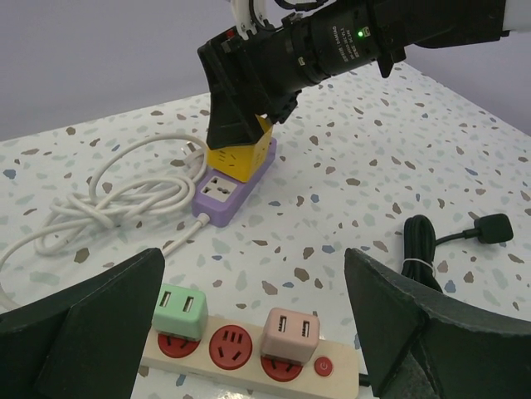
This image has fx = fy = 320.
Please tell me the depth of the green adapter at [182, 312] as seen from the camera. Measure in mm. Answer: ~238 mm
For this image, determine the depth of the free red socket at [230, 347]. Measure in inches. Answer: ~10.7 in
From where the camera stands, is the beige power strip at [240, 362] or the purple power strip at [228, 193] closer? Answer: the beige power strip
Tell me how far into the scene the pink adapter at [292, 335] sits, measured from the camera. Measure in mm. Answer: ~237 mm
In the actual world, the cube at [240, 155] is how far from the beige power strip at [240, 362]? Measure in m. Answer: ~0.212 m
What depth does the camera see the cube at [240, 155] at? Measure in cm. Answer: ~36.8 cm
